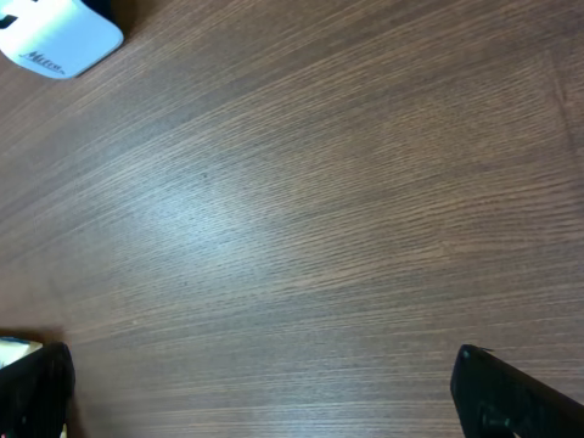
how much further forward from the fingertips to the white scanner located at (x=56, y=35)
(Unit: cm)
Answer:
25.5 centimeters
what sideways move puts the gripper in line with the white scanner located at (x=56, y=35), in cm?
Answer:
15.8 centimeters left
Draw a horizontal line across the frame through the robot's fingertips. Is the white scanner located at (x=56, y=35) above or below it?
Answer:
above
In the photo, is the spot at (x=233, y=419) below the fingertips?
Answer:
yes
